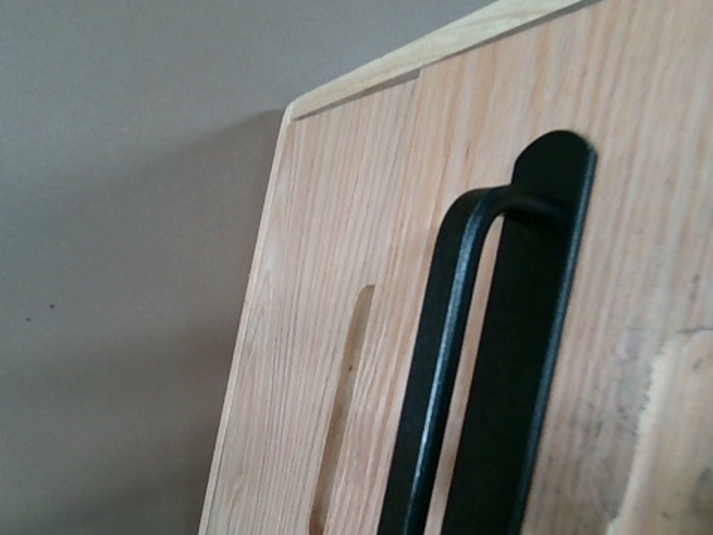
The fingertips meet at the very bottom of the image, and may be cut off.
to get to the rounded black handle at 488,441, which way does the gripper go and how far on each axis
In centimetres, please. To get to the rounded black handle at 488,441: 5.1 centimetres right, 2.2 centimetres up and 1.0 centimetres forward.
